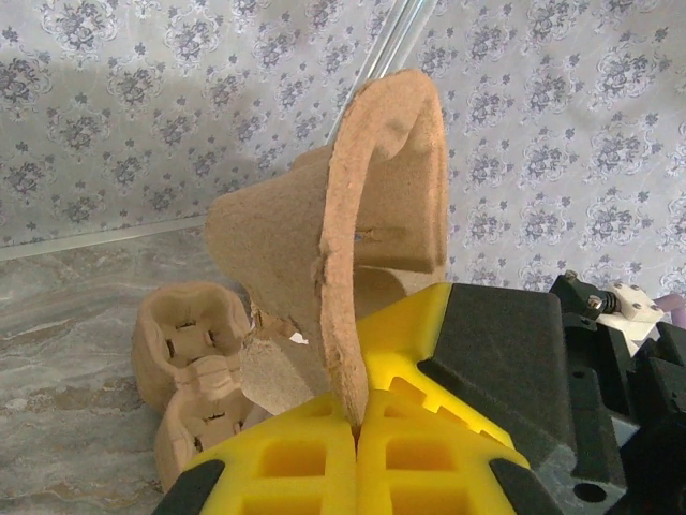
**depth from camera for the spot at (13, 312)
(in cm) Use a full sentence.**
The spot at (13, 312) is at a depth of 49.3 cm.

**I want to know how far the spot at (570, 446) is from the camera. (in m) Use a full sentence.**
Measured from the camera, the spot at (570, 446) is 0.083 m away.

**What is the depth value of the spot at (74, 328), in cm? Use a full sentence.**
The camera is separated from the spot at (74, 328) by 51.1 cm.

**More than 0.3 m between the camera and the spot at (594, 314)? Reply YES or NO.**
NO

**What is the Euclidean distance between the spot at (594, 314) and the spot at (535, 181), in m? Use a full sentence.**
distance from the spot at (594, 314) to the spot at (535, 181) is roughly 0.451 m

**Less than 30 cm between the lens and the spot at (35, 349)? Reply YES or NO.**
NO

